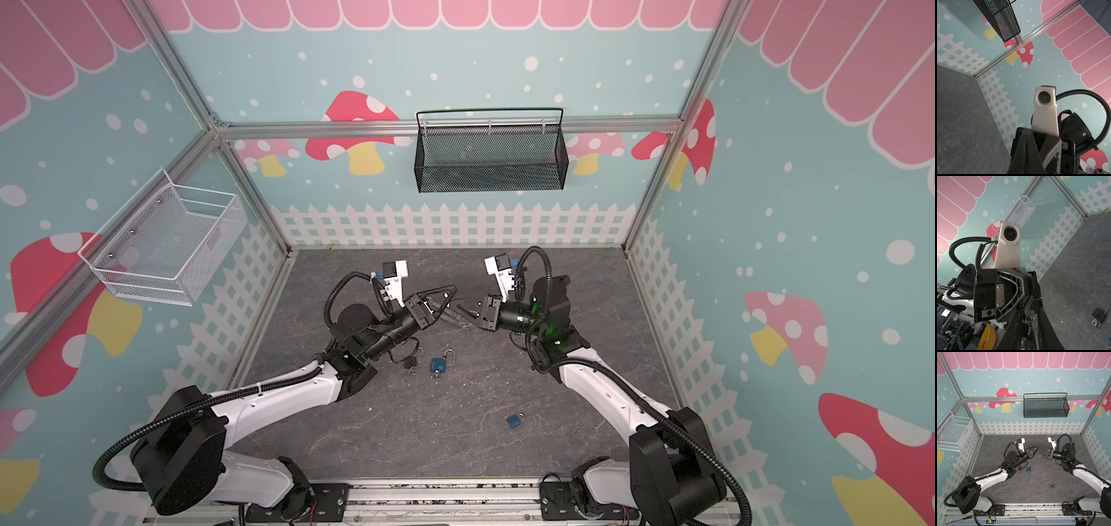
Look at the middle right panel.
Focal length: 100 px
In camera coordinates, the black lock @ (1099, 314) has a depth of 300 millimeters.
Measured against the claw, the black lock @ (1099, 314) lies right.
